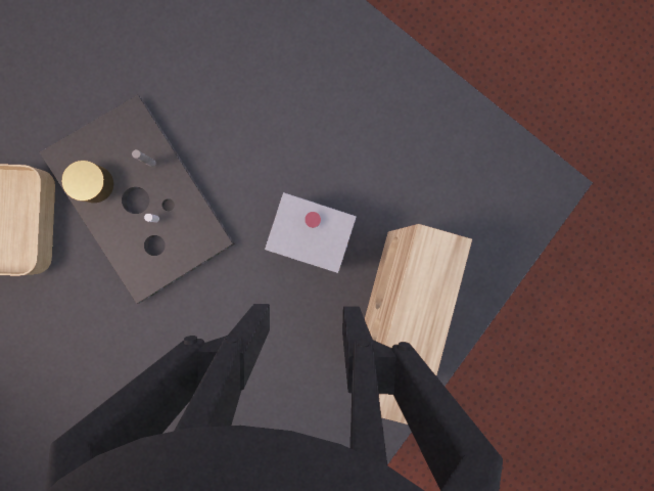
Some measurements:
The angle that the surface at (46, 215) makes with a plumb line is 0°.
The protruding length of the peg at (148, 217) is 1.7 centimetres.
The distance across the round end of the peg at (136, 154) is 0.9 centimetres.
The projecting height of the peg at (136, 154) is 3.7 centimetres.
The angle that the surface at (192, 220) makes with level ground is 0°.
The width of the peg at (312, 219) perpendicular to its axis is 1.6 centimetres.
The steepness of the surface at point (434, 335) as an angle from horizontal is 0°.
